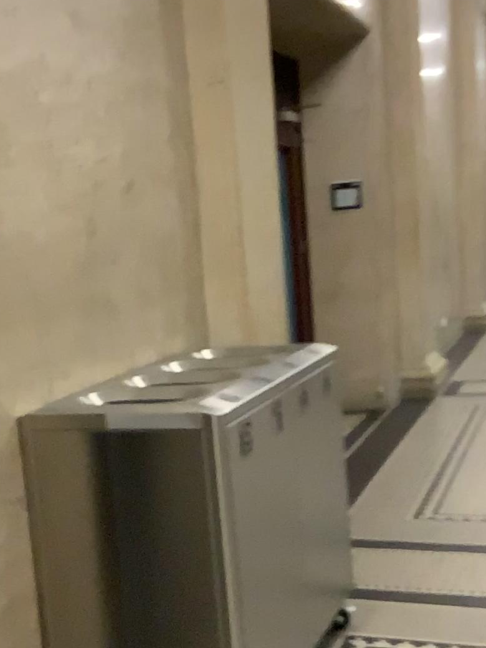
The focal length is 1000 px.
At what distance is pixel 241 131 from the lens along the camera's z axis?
4032mm

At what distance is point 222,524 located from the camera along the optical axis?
2.48 m

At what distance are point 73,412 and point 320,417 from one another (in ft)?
2.98

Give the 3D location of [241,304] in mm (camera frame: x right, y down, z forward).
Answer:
(-8, -76, 4067)

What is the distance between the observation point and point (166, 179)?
3.69 m

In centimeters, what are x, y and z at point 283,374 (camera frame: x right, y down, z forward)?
(12, 15, 291)

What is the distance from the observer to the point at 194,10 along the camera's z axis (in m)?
3.82

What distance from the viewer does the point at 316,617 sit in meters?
3.20

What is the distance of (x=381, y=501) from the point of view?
4.96 m

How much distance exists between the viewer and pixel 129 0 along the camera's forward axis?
11.3 ft

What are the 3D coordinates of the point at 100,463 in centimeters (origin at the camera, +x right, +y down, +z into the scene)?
(-37, 36, 257)

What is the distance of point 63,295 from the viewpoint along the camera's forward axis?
2.91 metres

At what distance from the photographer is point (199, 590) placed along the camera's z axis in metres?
2.49
